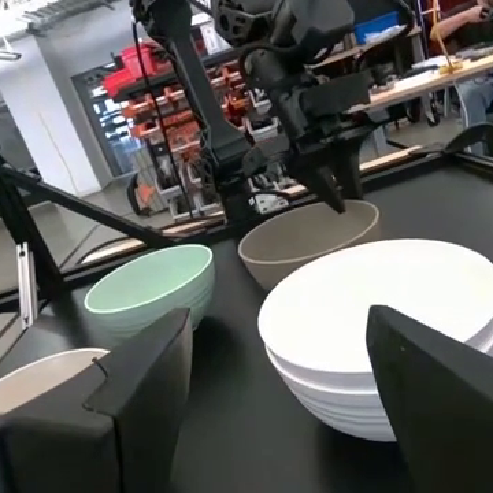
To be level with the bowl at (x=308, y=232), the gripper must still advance 38.3 centimeters.
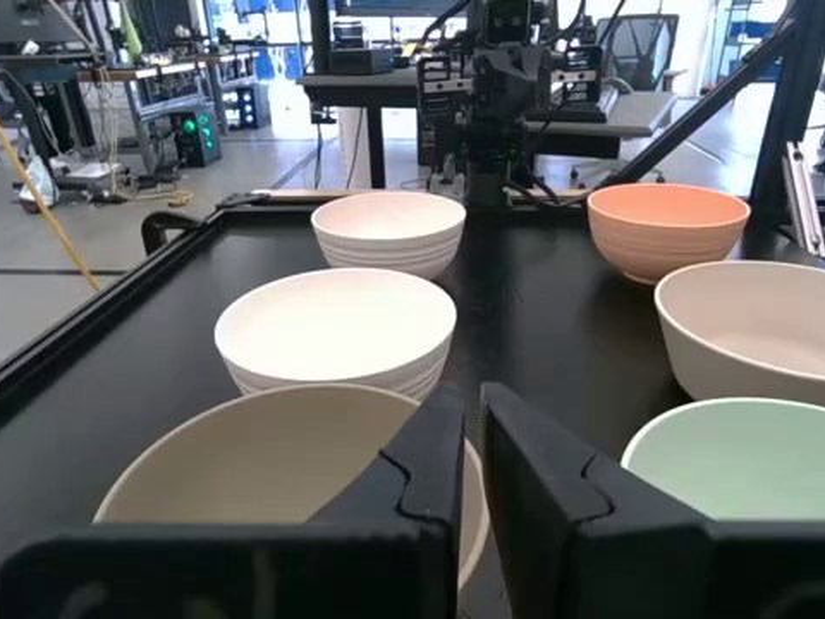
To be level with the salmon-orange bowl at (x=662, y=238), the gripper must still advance 39.4 centimeters.
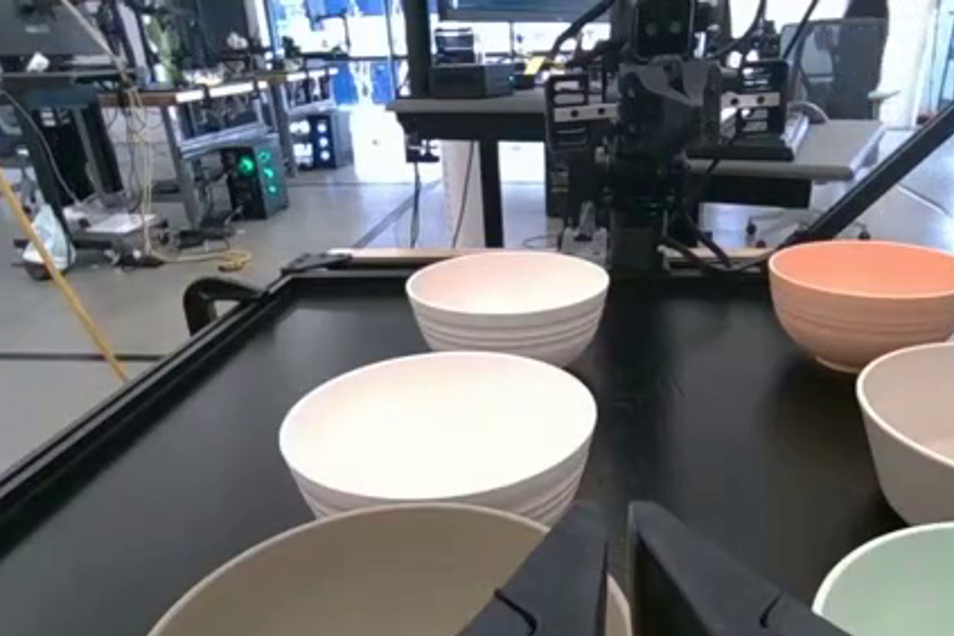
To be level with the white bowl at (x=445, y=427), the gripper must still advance 29.0 centimeters.
